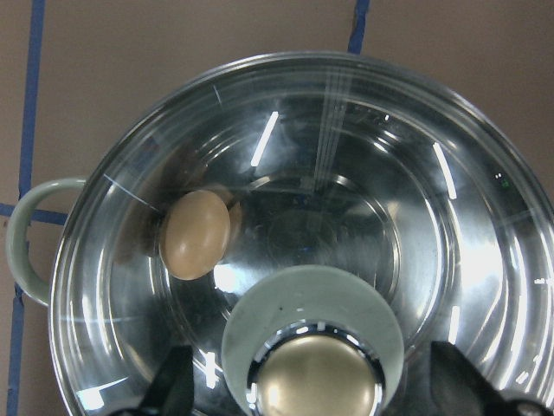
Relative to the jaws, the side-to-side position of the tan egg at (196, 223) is 6.2 cm to the left.
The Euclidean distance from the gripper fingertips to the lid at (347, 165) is 14.4 cm.
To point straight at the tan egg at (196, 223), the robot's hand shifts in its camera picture up.
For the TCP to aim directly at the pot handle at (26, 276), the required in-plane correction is 14.3 cm to the left and 1.6 cm up.
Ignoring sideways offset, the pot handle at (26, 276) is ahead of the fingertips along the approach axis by 5.0 cm.
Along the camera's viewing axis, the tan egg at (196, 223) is 24.6 cm out.
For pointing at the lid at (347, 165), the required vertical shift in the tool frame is up.
